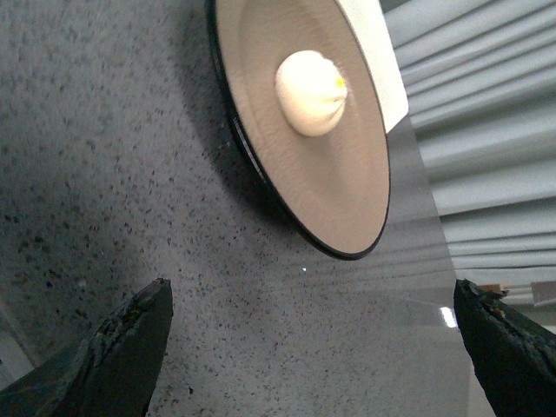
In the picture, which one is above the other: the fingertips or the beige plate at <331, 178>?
The beige plate at <331, 178> appears above the fingertips in the picture.
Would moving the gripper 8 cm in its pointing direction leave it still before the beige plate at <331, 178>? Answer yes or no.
Yes.
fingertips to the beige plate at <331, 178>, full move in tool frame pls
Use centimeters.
You'd move 3.4 cm to the right, 4.5 cm down and 17.7 cm forward.
